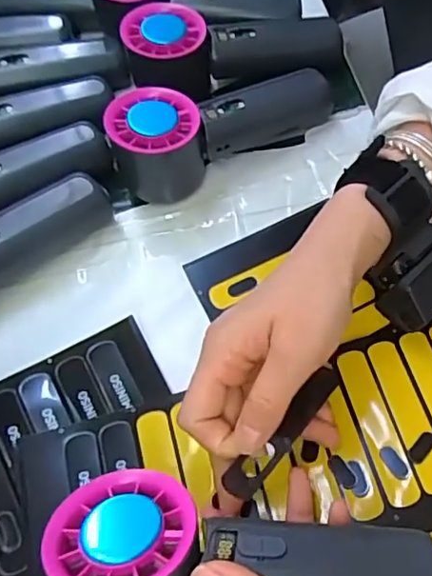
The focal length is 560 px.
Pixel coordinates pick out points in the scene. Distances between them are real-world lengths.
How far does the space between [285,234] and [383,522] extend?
186 mm

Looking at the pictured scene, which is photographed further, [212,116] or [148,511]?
[212,116]

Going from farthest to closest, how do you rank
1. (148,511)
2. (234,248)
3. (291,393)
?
(234,248) → (291,393) → (148,511)

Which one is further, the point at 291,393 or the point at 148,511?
the point at 291,393

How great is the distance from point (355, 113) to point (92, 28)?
0.20 meters

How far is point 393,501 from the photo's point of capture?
0.27 meters

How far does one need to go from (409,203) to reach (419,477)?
14.4 cm

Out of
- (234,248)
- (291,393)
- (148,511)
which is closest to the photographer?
(148,511)

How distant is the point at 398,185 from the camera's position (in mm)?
277

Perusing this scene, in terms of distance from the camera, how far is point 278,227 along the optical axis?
0.37 m

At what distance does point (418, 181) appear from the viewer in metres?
0.28

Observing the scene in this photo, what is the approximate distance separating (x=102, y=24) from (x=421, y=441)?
0.37 meters

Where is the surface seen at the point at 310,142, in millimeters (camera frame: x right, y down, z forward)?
(72, -104, 406)

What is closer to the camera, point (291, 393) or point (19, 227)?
point (291, 393)

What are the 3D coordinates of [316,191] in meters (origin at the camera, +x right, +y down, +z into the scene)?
(0.072, -0.065, 0.385)

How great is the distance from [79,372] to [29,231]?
9.7cm

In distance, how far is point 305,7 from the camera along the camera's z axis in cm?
48.8

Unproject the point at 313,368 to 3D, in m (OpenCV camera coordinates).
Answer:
(0.049, 0.040, 0.266)

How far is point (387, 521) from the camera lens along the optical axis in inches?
10.44

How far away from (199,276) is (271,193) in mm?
81

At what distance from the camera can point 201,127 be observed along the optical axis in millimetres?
389

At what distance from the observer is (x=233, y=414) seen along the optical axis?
27.2 centimetres

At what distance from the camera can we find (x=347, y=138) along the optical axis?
40.2cm
